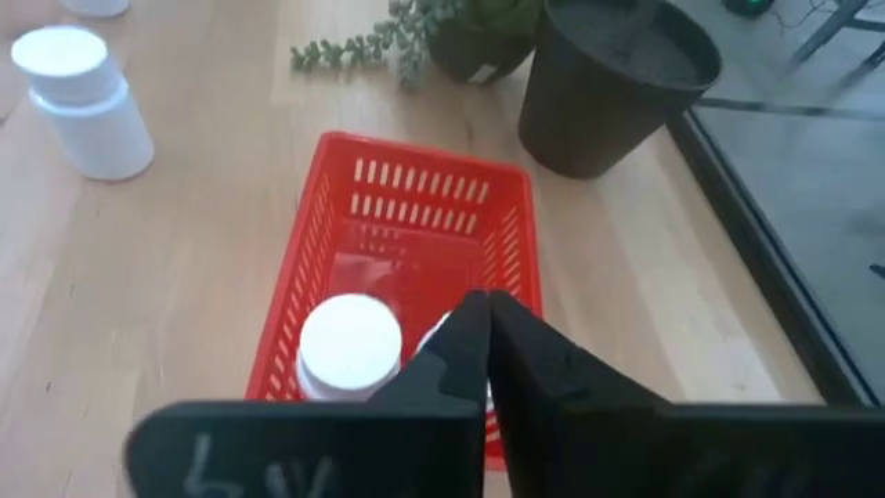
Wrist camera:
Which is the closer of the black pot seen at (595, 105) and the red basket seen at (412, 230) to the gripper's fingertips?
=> red basket
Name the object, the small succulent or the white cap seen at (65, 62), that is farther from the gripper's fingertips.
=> small succulent
